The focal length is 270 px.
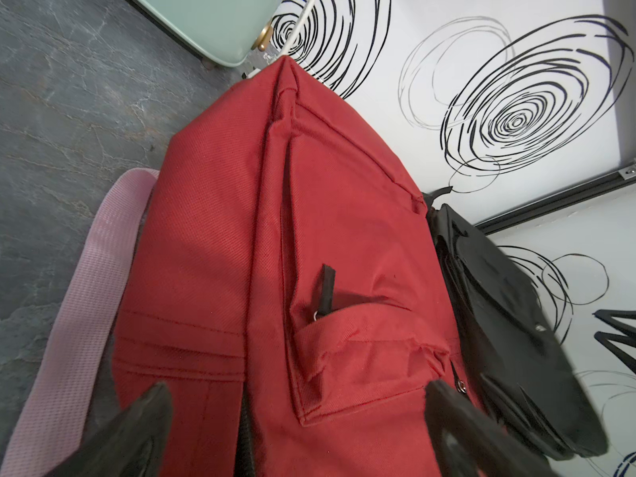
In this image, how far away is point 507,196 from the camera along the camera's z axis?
79.4 centimetres

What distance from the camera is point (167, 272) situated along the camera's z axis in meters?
0.120

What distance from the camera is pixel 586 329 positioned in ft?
2.204

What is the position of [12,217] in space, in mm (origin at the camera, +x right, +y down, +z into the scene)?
(-162, -10, 127)

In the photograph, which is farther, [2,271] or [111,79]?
[111,79]

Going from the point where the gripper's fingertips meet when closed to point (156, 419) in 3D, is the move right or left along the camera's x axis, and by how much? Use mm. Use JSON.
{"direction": "left", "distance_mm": 44}

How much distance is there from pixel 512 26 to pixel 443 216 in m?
0.325

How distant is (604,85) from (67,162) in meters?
0.827

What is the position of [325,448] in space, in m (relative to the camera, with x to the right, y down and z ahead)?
(0.003, 0.109, 0.147)

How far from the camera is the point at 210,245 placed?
13.3 cm

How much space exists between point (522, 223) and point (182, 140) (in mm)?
976

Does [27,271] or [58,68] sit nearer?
[27,271]

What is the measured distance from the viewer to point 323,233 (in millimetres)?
194

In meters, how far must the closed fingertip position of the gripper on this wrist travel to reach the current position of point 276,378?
0.046

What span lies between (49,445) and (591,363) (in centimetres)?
92.7

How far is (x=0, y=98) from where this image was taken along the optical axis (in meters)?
0.140

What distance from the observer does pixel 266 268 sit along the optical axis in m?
0.149

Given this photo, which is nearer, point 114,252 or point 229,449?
point 229,449

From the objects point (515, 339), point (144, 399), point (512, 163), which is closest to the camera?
point (144, 399)

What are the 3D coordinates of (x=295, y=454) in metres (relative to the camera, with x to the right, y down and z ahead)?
(-0.012, 0.102, 0.132)

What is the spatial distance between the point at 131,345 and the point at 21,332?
0.206 ft

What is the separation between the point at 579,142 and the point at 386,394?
771 mm

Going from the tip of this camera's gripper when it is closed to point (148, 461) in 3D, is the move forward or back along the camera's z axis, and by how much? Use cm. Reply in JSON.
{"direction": "back", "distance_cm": 1.8}

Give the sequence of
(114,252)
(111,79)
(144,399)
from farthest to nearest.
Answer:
(111,79) → (114,252) → (144,399)

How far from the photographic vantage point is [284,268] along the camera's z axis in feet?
0.526

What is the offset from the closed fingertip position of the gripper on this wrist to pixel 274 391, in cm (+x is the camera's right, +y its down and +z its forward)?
(-1.4, 2.1, 3.8)

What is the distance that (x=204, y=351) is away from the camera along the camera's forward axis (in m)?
0.120
